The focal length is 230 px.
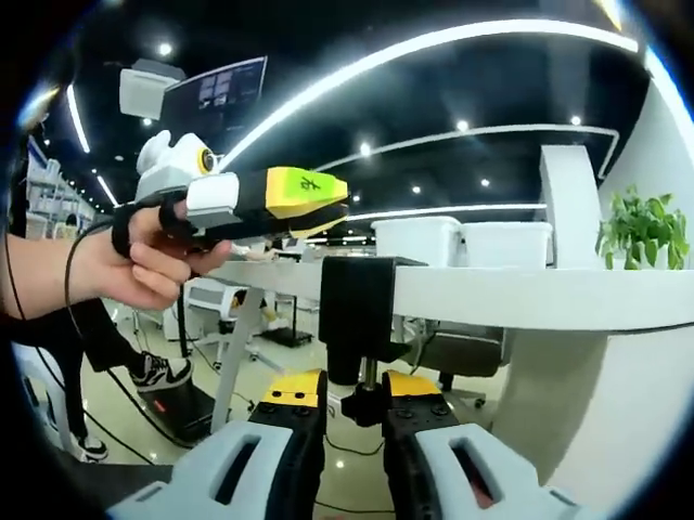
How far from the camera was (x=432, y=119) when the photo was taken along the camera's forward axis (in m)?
2.630

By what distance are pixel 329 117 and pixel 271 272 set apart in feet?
11.218

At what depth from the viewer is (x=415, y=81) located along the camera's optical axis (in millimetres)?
2009

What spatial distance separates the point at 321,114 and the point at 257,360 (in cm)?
314.9

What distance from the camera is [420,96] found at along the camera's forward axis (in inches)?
88.50

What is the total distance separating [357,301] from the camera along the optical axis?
0.119 meters

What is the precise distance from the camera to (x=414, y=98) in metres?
2.292

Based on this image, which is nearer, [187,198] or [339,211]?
[187,198]

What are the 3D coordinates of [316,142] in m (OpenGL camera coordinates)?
(-0.712, 2.020, -3.491)

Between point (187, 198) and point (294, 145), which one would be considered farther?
point (294, 145)

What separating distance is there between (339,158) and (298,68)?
208.3cm

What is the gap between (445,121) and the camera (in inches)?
102.55

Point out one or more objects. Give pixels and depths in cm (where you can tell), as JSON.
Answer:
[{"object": "black clamp fixture", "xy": [358, 310], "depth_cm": 11.8}, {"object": "white desk", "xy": [522, 298], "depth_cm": 7.3}, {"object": "office chair", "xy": [457, 348]}]

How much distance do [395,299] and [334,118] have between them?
3.486m

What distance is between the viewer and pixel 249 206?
0.117 m

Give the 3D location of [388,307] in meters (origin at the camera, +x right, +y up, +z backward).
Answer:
(0.015, -0.022, -0.108)

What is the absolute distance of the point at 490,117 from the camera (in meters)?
2.235

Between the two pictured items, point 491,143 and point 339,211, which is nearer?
point 339,211
